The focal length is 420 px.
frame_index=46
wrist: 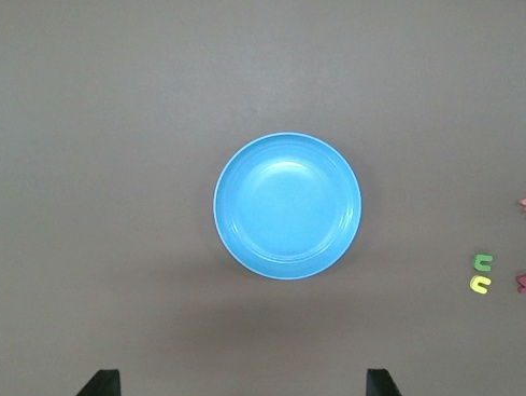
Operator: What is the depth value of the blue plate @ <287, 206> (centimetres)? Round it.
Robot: About 58 cm from the camera.
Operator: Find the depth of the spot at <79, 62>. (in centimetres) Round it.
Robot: The camera is 57 cm from the spot at <79, 62>.
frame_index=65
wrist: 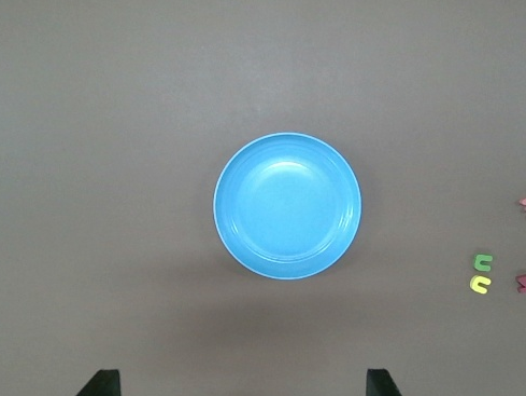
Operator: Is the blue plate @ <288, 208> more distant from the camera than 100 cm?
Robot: No.
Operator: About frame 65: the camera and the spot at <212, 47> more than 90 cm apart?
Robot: No.
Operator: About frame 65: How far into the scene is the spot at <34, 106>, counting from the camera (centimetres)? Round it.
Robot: It's 58 cm away.
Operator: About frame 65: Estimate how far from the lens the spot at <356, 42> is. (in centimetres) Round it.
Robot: About 56 cm from the camera.
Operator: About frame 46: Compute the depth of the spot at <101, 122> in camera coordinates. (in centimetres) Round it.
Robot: About 58 cm from the camera.
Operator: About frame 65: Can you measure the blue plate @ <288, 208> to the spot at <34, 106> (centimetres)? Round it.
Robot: Looks like 37 cm.
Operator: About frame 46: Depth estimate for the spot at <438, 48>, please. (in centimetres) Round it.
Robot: I'd say 56 cm.
